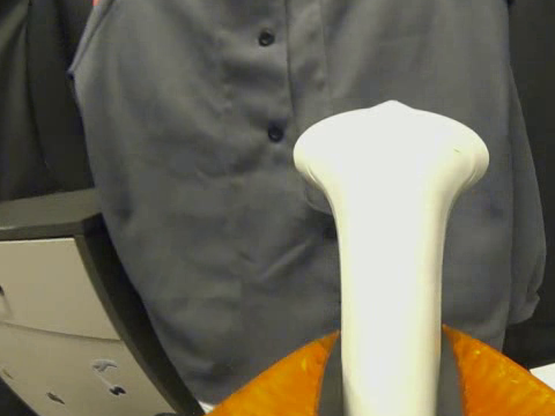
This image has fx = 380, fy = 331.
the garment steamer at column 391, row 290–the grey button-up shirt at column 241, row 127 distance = 244 mm
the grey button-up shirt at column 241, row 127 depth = 326 mm
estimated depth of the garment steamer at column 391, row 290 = 121 mm
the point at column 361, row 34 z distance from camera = 289 mm
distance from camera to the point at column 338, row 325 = 341 mm
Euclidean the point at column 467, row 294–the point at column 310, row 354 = 234 mm
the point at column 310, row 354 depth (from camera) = 129 mm
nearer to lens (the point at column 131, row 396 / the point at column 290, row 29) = the point at column 290, row 29
